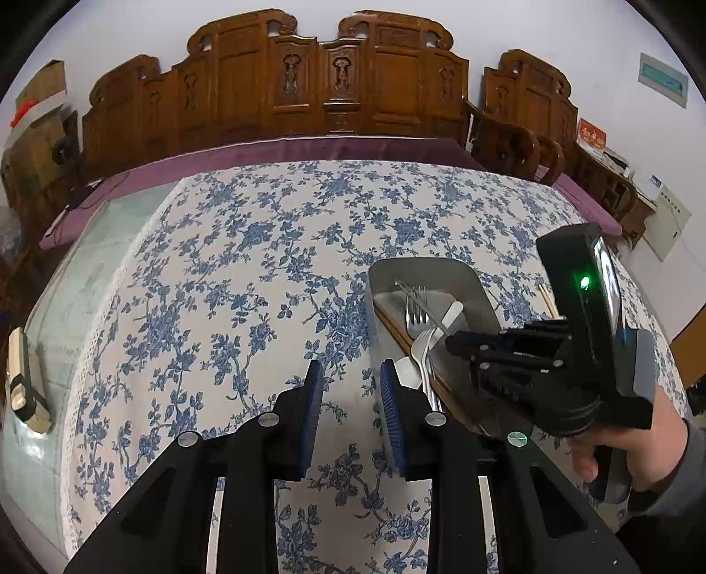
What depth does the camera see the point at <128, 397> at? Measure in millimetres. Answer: About 209 mm.
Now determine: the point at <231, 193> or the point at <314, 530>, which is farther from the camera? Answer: The point at <231, 193> is further away.
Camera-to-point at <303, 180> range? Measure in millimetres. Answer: About 496 mm from the camera.
